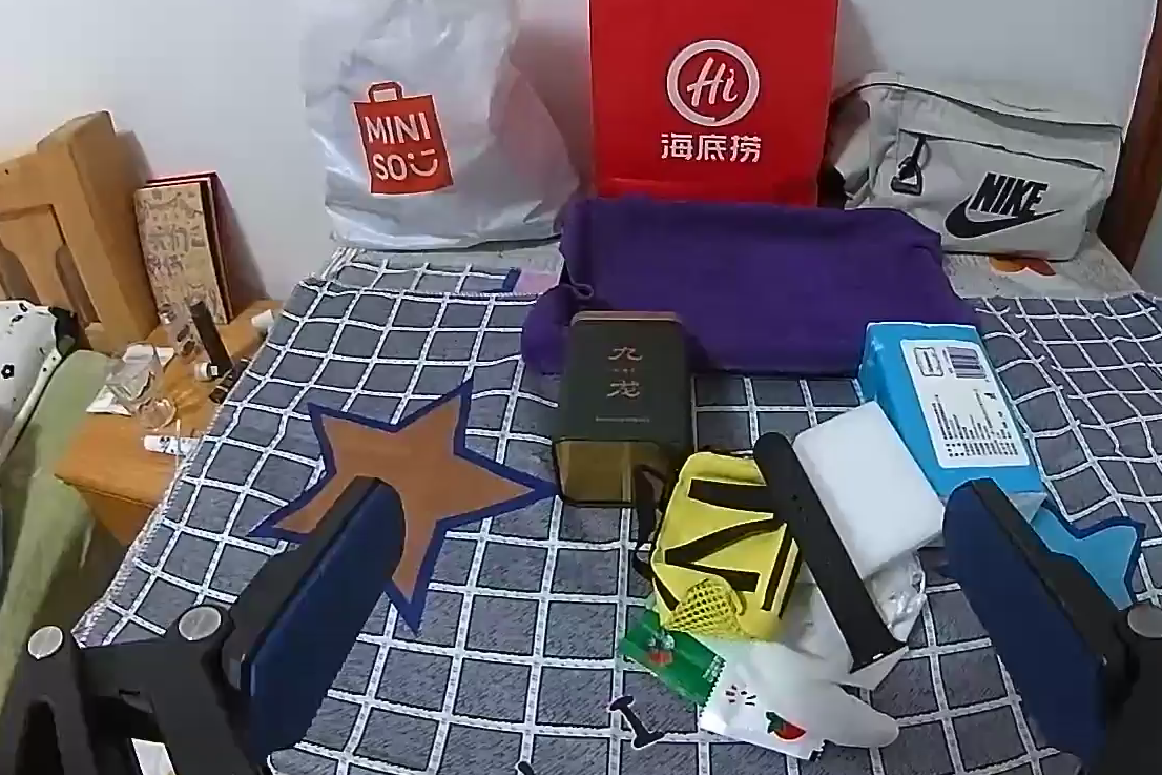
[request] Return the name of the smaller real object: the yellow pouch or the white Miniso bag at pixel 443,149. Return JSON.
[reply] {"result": "yellow pouch"}
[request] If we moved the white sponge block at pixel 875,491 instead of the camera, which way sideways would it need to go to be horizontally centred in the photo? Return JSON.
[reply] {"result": "left"}
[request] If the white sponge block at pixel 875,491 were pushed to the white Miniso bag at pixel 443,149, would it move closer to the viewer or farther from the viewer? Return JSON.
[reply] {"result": "farther"}
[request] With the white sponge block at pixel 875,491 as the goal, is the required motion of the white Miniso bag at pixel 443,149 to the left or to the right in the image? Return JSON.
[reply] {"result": "right"}
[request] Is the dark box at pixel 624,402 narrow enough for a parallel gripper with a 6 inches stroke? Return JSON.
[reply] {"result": true}
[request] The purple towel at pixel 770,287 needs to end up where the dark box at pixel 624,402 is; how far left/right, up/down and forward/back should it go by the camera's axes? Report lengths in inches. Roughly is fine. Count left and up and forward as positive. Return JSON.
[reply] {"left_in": 4, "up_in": -3, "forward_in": -8}
